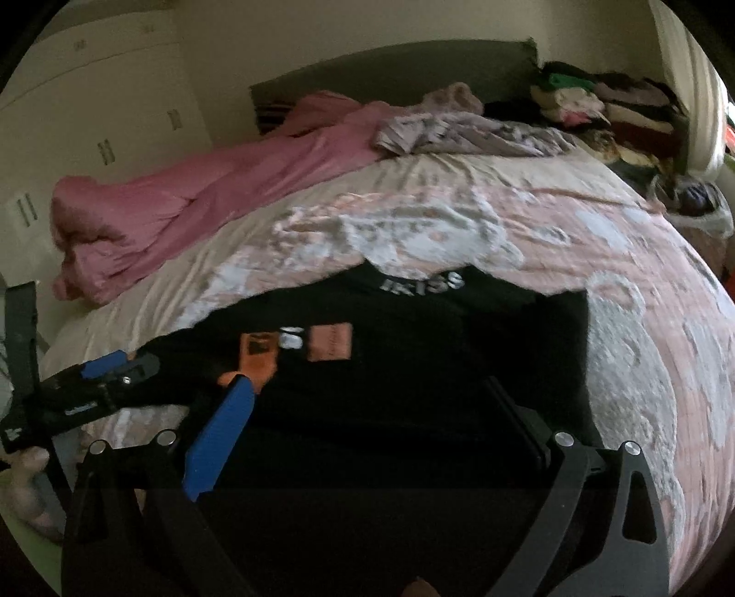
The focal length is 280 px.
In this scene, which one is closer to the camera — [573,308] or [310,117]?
[573,308]

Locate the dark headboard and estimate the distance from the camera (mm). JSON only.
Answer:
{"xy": [391, 64], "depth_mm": 1362}

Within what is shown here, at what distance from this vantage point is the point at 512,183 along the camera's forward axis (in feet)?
1.833

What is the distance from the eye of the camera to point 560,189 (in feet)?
1.550

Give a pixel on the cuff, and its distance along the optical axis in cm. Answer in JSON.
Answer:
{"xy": [583, 306], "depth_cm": 21.3}

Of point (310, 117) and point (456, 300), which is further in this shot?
point (310, 117)

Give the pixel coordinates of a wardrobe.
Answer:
(92,115)

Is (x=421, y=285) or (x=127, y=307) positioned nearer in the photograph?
(x=421, y=285)

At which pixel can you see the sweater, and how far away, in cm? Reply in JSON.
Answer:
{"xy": [437, 368], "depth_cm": 23.6}

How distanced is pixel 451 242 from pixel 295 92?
6.386 feet

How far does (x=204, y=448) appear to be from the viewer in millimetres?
70

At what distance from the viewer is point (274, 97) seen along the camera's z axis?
163.8 cm

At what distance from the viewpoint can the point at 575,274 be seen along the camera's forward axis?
0.289 metres

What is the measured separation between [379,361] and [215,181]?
2.864ft

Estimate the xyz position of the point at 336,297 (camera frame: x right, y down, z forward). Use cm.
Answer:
(-3.3, -0.5, 32.8)

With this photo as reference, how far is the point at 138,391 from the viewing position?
0.918 feet

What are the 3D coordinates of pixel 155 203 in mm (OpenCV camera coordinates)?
(-601, -282, 608)

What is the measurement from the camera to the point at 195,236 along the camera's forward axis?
28.18 inches

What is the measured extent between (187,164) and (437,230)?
0.870m

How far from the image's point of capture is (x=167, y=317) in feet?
1.366

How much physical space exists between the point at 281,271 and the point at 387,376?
10.66 inches
